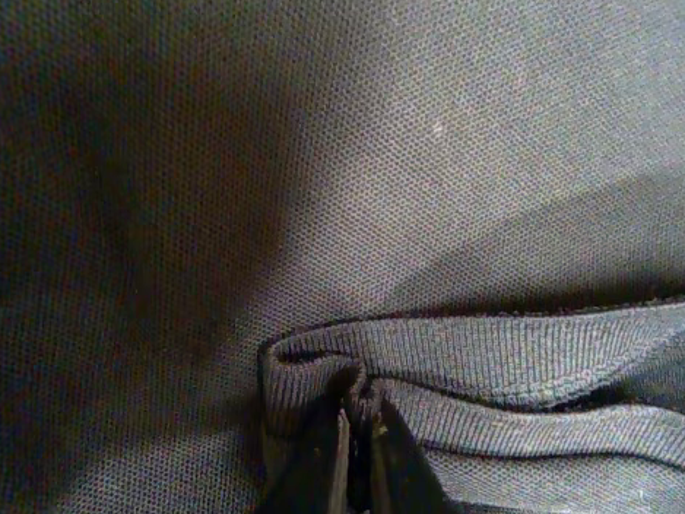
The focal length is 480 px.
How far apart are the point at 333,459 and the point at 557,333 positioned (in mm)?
54

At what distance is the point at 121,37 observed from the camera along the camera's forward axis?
0.075m

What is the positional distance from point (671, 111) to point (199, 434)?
0.118 meters

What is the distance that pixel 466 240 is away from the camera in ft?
0.314

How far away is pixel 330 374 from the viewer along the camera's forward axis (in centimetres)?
9.2

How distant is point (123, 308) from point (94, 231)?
15mm

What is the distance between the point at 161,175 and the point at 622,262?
9.9 centimetres

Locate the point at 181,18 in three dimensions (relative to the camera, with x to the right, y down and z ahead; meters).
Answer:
(-0.025, -0.038, 0.075)

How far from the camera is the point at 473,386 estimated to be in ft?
0.322

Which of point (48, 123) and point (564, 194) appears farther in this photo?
point (564, 194)

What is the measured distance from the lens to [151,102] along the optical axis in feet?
0.258

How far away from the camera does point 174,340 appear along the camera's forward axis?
0.090m

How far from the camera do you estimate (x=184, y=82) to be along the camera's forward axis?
0.079m

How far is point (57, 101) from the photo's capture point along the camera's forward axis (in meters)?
0.077

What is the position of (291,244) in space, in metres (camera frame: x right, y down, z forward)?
(-0.009, -0.002, 0.087)

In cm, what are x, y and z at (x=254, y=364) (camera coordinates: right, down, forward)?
(-1.7, 2.1, 9.4)

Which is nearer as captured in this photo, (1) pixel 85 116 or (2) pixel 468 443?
(1) pixel 85 116

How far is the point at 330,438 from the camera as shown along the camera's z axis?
0.075 meters

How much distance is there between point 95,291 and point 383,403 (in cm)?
5.6

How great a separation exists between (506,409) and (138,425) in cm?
7.3

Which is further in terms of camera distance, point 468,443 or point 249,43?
point 468,443
